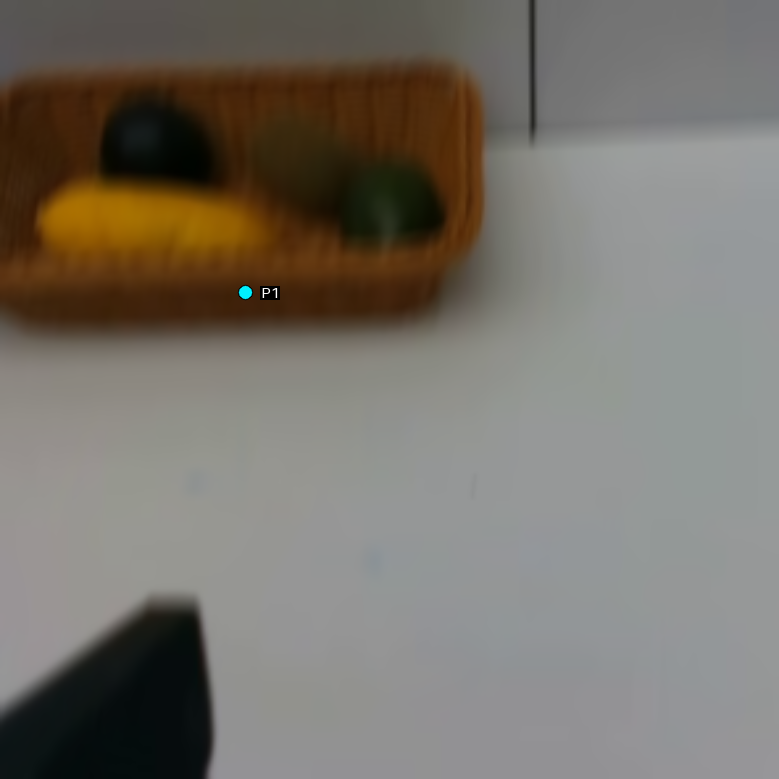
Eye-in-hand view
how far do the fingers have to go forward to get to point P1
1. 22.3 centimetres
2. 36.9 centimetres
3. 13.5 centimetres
2

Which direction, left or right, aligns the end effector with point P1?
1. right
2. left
2

